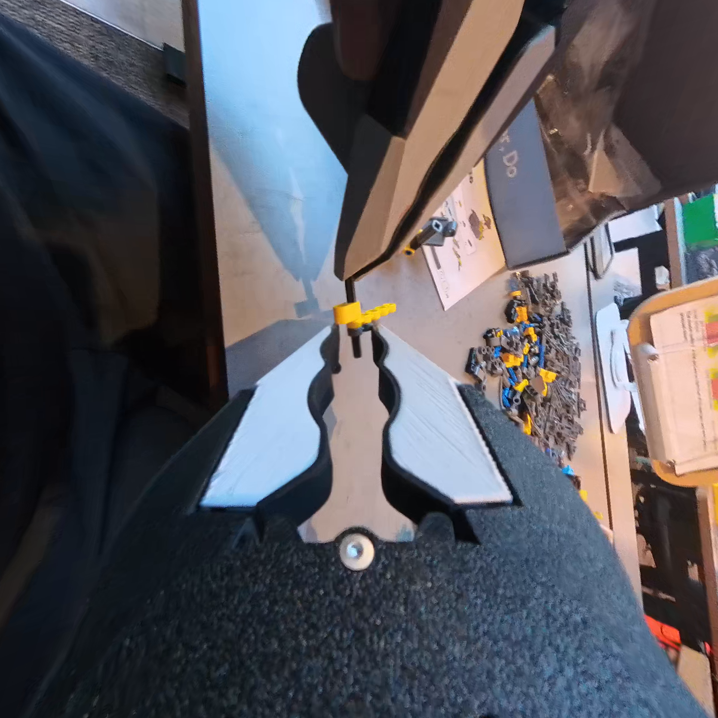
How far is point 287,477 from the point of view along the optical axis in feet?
0.22

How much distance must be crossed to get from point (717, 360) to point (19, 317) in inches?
27.68

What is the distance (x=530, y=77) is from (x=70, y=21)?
41.04 inches

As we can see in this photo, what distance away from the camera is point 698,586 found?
141.1 centimetres

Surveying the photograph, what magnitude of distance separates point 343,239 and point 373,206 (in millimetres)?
21

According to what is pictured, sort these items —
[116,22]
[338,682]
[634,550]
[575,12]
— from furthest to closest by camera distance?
[116,22]
[634,550]
[575,12]
[338,682]

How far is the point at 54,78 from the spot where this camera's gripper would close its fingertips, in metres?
0.24

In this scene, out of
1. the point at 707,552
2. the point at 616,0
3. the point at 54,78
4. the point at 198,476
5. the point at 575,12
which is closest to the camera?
the point at 198,476

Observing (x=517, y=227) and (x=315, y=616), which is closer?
(x=315, y=616)

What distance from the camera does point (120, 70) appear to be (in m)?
0.68

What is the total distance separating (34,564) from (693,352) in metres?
0.69

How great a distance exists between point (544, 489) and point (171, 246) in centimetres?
27.2

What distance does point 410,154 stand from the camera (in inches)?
3.37

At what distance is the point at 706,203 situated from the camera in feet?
4.43

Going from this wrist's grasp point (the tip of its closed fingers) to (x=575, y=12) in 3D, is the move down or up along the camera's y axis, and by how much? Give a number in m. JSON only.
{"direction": "up", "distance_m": 0.093}

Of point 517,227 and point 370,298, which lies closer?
point 370,298

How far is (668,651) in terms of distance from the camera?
1.51 metres

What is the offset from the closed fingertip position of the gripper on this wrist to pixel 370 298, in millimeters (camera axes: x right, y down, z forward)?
(8, -26, 45)

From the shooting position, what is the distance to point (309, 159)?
0.574 feet

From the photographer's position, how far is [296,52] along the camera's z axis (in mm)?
173

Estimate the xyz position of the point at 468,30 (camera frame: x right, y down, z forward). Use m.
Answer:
(0.024, -0.073, 0.067)

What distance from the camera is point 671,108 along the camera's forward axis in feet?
0.92

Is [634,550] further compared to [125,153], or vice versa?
[634,550]

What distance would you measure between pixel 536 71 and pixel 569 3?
0.052ft

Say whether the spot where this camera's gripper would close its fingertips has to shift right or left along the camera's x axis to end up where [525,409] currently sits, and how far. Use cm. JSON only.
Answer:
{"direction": "right", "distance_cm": 17.2}

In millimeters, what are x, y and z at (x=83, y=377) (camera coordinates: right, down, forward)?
(-167, 11, 183)

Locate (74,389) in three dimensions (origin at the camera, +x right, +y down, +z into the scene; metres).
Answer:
(-0.165, 0.017, 0.175)
